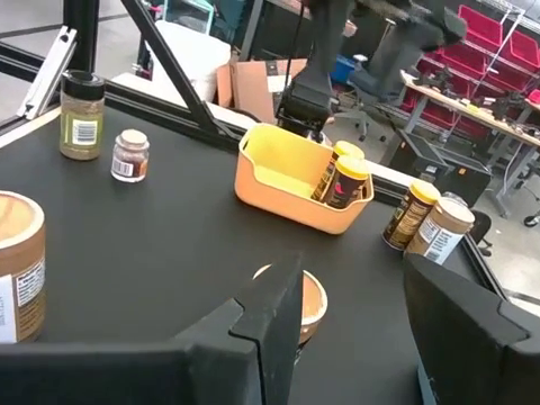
### what move, relative to the hand itself, reaches the mid-table jar located at (313, 296)
Reply in plain English.
0.016 meters left, 0.104 meters down and 0.134 meters forward, relative to the hand.

